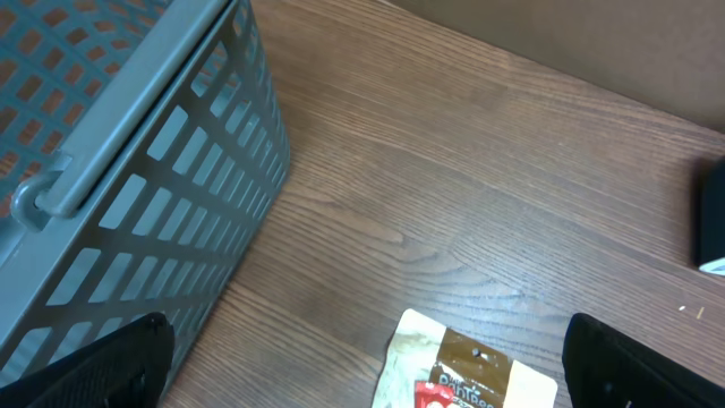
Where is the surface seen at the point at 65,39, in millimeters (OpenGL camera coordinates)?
(-261, 145, -318)

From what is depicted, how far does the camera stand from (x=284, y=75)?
441 millimetres

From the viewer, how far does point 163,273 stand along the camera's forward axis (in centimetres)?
23.3

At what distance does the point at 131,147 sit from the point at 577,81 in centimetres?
45.9

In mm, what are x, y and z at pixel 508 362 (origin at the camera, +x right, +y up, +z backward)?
(139, -152, -353)

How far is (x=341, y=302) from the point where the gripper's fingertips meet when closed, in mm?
288

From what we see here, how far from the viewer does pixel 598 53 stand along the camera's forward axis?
38.7 centimetres

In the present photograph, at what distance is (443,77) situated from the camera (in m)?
0.434

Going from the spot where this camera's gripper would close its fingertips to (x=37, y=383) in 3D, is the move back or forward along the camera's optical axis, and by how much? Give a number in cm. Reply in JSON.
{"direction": "back", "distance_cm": 3.6}

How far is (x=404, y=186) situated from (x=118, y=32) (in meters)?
0.322

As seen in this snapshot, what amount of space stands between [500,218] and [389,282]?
136 millimetres

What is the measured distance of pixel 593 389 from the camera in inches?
3.12

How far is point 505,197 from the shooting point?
0.396 m

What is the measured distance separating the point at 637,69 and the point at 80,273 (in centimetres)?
50.0

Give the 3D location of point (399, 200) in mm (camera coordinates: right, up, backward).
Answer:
(38, 6, -399)

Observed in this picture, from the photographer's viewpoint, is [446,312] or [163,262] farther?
[446,312]

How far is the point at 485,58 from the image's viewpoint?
0.438m

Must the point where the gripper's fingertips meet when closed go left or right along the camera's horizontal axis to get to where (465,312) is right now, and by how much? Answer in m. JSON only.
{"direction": "right", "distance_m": 0.102}

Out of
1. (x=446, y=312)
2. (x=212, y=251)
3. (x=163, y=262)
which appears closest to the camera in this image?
(x=163, y=262)

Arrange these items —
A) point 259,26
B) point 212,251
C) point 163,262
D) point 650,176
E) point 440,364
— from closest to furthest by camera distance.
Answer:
point 163,262
point 212,251
point 440,364
point 650,176
point 259,26

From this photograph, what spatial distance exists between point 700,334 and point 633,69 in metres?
0.274

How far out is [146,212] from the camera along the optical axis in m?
0.186

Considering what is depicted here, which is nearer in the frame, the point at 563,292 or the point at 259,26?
the point at 563,292

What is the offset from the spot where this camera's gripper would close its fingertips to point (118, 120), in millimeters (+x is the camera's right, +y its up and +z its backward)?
(-92, 66, -43)

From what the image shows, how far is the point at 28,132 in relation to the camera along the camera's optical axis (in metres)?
0.325

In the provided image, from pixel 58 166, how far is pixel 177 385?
307 millimetres
